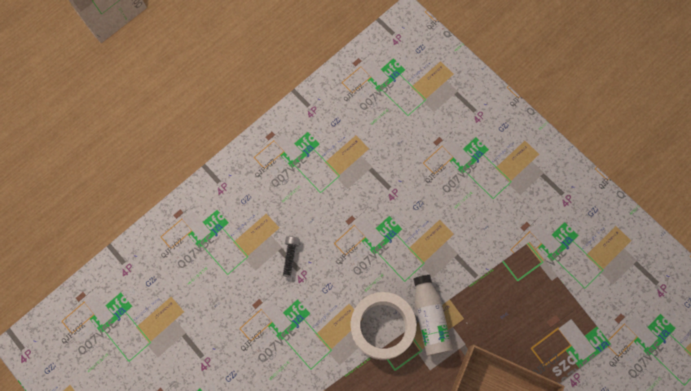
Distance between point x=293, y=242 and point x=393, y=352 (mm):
251 mm
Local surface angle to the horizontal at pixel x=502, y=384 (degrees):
0 deg
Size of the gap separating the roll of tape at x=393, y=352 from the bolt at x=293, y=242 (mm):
124 mm
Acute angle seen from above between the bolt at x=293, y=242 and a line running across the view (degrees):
82 deg
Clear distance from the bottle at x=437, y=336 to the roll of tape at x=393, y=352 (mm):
7 mm
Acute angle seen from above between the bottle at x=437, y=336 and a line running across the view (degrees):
78 deg
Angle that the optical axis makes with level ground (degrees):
74 deg
